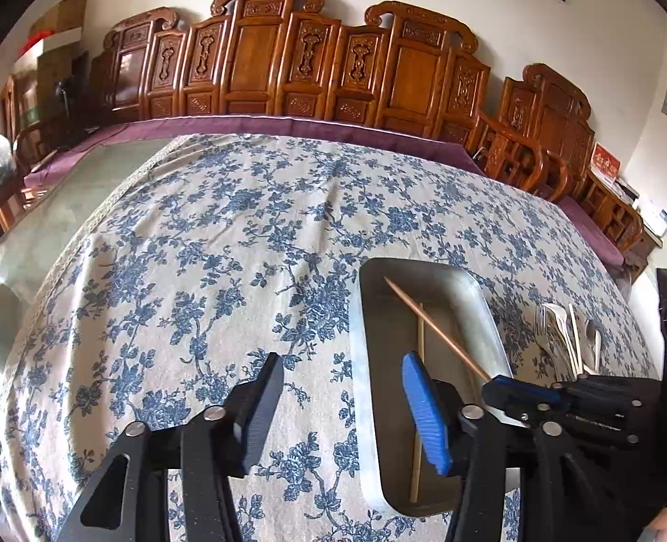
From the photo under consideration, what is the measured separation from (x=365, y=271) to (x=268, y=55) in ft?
3.988

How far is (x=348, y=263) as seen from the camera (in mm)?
320

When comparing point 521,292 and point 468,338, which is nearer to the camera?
point 468,338

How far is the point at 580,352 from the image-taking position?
253 millimetres

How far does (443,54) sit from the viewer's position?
2.985ft

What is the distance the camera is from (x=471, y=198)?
1.676 ft

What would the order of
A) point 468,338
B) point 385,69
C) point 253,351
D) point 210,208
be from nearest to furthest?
point 253,351
point 468,338
point 210,208
point 385,69

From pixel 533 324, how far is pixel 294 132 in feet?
3.069

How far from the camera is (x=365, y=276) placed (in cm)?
25.2

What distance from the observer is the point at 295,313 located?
0.857ft

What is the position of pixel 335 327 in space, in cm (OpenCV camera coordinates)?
(0.2, 5.2, 25.7)

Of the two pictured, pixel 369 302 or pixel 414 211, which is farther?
pixel 414 211

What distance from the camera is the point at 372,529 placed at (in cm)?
13.5

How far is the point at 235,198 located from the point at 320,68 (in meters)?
0.977

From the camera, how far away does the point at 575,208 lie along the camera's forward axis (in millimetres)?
997

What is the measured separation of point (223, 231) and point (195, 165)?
0.723 ft

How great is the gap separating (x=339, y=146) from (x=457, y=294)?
1.457ft

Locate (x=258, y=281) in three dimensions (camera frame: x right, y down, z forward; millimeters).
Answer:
(-77, 10, 283)

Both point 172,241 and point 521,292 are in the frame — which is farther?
point 521,292

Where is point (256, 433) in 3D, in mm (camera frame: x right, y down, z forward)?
(-25, 50, 76)

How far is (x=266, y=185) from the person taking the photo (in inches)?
16.48

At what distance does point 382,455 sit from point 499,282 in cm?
27.8

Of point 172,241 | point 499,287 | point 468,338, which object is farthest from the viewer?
point 499,287
